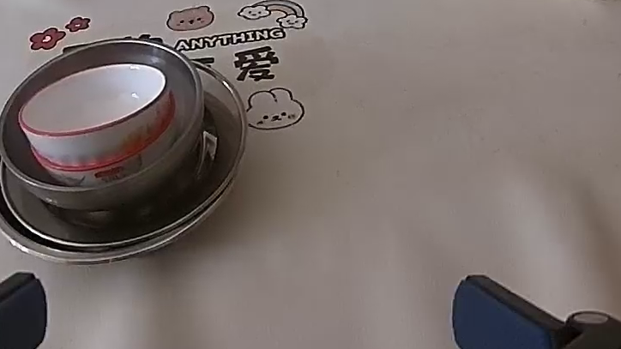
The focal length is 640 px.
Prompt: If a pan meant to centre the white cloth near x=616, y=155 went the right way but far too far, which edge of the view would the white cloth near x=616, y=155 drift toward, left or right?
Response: Left

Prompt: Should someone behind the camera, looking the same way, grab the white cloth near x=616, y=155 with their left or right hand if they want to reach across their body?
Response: Left

